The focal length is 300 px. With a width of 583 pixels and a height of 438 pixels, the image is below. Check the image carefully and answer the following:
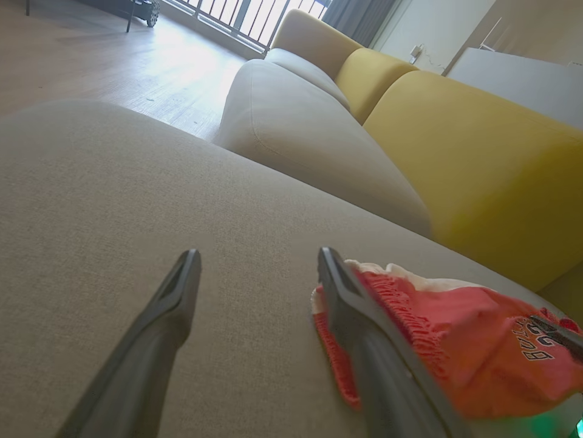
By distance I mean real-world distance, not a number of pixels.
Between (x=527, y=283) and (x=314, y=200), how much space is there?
2.287 feet

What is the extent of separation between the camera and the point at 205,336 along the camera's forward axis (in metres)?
0.18

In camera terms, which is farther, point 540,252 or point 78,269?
point 540,252

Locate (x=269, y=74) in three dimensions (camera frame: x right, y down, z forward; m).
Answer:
(-0.083, -0.538, 1.092)

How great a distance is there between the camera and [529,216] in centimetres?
71.8

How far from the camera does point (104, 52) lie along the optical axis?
1300 mm

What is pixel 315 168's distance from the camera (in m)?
0.65

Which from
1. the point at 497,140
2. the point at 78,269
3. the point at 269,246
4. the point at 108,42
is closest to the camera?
the point at 78,269

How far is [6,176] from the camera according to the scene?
0.20m

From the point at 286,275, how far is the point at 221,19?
10.546ft

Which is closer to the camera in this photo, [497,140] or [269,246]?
[269,246]

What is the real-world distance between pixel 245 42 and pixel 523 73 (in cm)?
232.4

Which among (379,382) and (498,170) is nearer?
(379,382)

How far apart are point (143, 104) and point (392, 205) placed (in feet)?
3.33

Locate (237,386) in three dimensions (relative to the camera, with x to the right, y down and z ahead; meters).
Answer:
(-0.031, 0.098, 0.172)

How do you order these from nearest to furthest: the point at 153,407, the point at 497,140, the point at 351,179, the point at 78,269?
the point at 153,407 → the point at 78,269 → the point at 351,179 → the point at 497,140

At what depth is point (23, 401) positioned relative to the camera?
118 millimetres

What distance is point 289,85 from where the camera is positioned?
109.8cm

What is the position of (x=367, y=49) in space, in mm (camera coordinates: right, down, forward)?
(503, -1131, 2010)

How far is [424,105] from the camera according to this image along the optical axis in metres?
1.14

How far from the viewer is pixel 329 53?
7.203ft

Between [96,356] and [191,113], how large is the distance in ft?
4.30

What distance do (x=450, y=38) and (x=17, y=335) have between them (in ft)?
6.92
